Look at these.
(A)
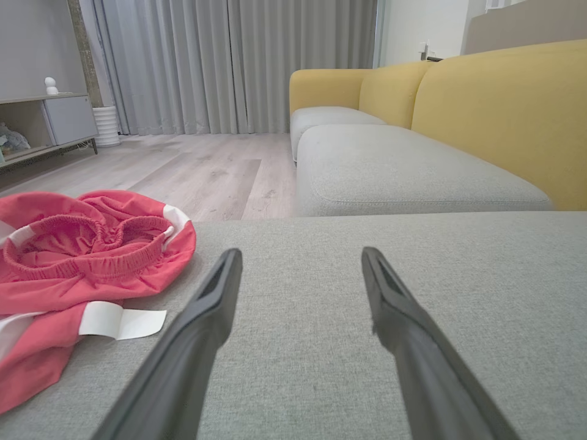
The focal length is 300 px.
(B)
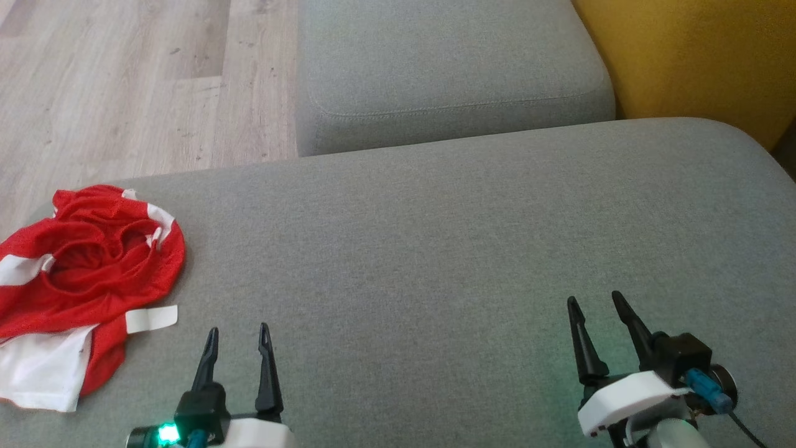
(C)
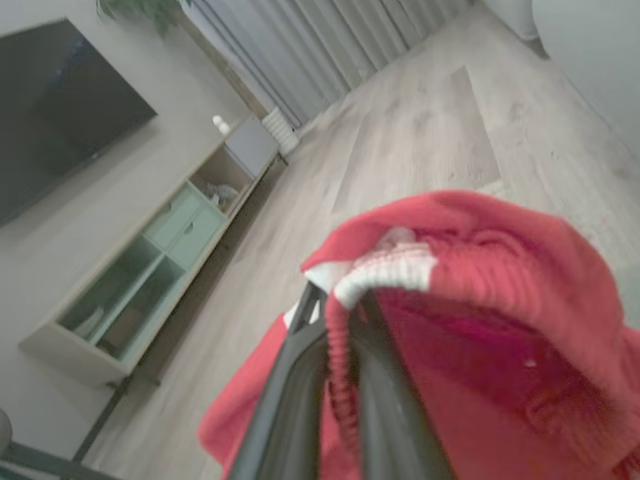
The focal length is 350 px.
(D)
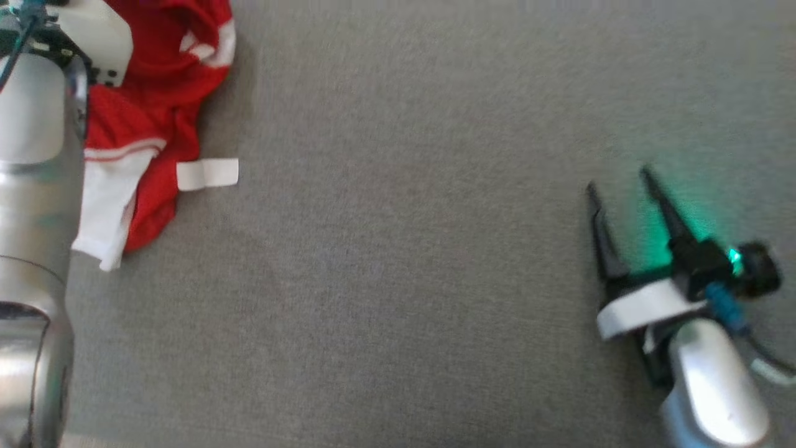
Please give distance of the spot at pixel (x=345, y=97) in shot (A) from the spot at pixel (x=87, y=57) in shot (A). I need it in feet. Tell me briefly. Approximately 7.8 feet.
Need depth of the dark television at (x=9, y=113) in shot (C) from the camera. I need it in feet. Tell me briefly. 5.5 feet, roughly.
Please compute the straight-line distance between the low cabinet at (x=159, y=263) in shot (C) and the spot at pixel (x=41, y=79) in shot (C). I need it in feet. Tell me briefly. Close to 3.8 feet.
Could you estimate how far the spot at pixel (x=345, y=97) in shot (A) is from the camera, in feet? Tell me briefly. Estimated at 8.9 feet.
